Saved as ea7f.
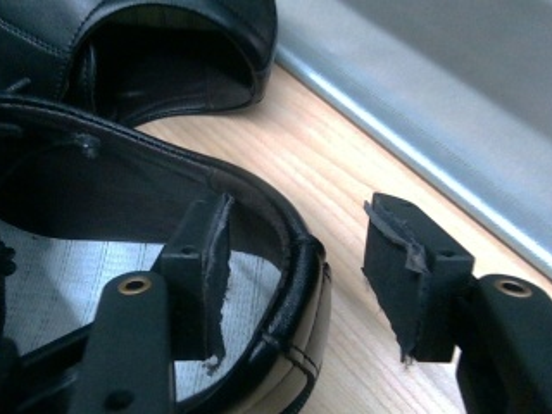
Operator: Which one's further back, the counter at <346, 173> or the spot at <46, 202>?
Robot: the counter at <346, 173>
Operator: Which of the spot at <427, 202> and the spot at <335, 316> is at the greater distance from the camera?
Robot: the spot at <427, 202>
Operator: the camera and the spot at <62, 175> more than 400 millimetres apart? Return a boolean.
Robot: false
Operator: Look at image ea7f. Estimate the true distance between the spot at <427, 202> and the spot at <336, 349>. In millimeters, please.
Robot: 95 millimetres
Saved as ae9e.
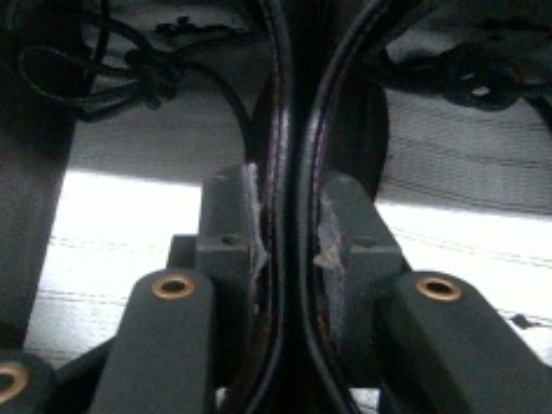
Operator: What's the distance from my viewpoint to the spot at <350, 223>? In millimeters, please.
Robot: 89 millimetres
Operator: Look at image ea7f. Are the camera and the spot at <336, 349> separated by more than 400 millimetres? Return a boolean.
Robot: false
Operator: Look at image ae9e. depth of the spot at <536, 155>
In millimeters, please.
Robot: 220 millimetres
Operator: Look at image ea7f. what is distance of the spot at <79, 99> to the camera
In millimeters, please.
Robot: 171 millimetres
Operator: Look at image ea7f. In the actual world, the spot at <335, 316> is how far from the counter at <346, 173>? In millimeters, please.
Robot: 79 millimetres
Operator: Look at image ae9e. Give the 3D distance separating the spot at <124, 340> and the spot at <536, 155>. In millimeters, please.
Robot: 205 millimetres
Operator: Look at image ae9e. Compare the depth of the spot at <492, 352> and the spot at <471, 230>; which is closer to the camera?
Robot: the spot at <492, 352>
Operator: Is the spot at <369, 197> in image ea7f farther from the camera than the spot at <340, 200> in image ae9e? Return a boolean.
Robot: true
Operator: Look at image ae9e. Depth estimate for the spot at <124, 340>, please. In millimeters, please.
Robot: 63 millimetres
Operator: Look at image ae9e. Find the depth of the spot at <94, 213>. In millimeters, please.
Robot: 203 millimetres
